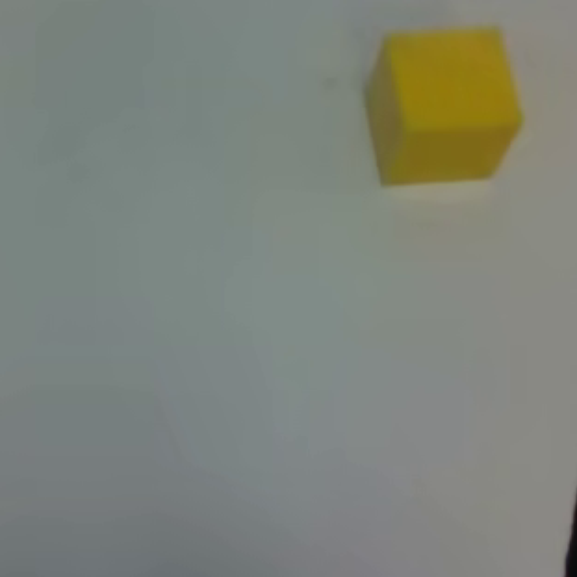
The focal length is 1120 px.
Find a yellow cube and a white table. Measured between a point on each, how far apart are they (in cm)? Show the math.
Yellow cube: pixel (444, 104), depth ~ 35.4 cm
White table: pixel (25, 216), depth ~ 36.8 cm
Difference across the image ~ 13.8 cm
Depth difference = 36.8 - 35.4 = 1.4 cm
Total distance = sqrt(difference across the image**2 + depth difference**2) = sqrt(13.8**2 + 1.4**2) = 13.9 cm
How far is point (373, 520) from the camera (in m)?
0.33
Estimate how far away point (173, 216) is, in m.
0.37
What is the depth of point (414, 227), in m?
0.37
